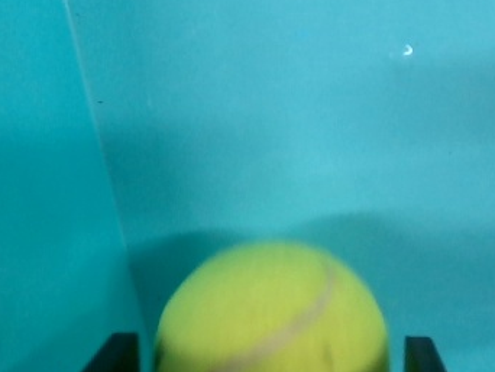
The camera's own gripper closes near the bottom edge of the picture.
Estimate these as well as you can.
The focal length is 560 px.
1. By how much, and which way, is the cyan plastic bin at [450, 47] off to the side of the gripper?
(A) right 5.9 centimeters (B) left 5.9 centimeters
A
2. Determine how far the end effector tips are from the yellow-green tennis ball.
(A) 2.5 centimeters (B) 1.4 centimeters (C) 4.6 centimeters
B
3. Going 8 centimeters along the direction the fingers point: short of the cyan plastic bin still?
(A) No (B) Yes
A
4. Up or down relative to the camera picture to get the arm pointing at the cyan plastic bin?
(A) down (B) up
B
